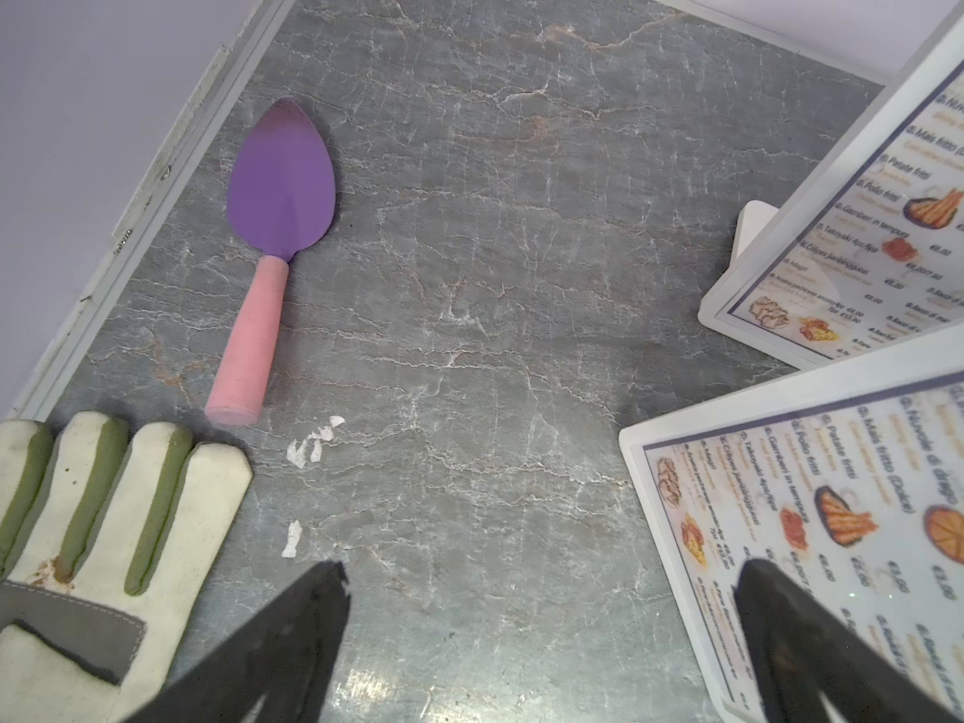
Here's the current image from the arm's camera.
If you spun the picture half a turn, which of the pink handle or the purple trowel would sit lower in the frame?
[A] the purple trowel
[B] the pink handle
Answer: A
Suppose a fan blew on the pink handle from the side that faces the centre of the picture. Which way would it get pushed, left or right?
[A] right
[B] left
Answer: B
